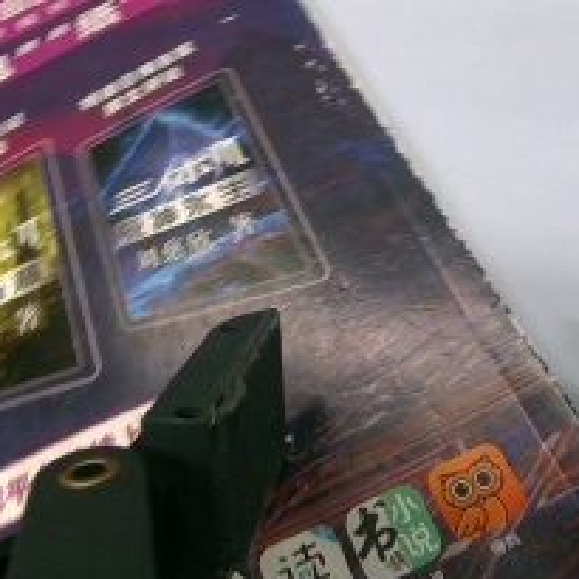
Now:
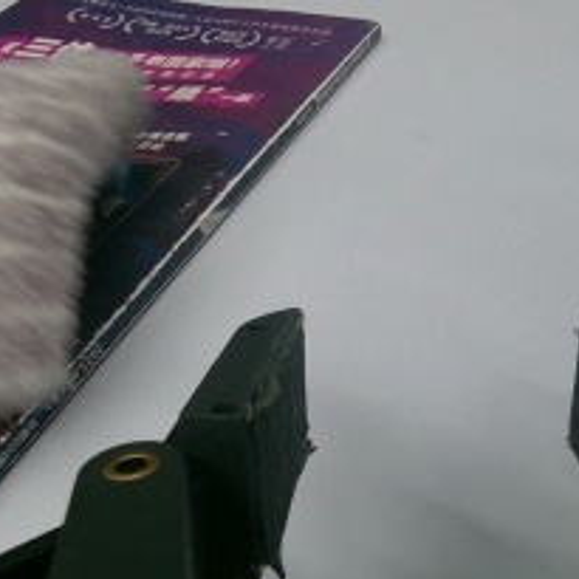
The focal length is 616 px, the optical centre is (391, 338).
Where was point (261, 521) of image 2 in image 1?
on the gripper
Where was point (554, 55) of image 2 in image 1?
out of view
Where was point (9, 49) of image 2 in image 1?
out of view
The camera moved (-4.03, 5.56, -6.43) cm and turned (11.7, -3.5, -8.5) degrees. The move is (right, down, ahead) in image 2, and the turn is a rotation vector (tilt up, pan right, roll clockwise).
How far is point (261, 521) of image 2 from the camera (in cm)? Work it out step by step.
Match in image 1: it moves with the camera, so can't triangulate
Depth by eye ≈ 7.6 cm
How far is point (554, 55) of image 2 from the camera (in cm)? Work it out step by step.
Match in image 1: out of view, so can't triangulate
Depth by eye ≈ 25.5 cm
